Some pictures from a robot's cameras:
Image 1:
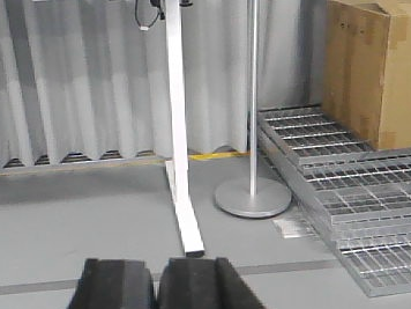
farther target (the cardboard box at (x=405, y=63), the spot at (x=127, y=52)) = spot at (x=127, y=52)
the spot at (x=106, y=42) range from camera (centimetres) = 221
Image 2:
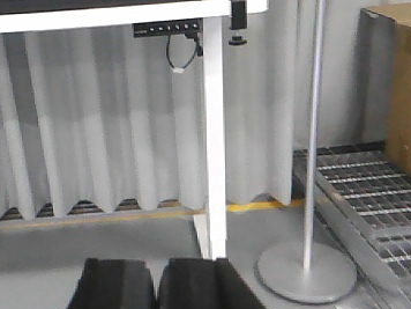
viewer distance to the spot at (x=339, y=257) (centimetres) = 173
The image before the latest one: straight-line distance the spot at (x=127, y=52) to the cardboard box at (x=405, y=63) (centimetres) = 101
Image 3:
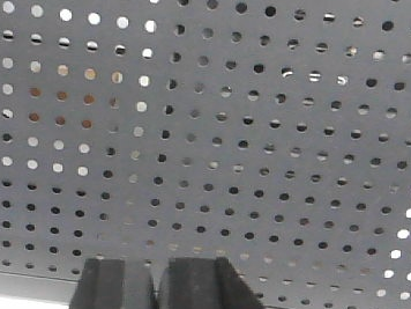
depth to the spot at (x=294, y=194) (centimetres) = 37
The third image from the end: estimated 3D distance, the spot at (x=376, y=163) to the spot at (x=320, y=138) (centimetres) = 23
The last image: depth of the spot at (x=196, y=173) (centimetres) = 36
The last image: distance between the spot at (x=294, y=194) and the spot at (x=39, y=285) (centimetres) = 18
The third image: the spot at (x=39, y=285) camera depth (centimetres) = 39
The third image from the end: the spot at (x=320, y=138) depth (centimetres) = 211
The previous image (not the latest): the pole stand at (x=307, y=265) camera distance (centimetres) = 167
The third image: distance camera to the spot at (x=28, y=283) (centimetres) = 39
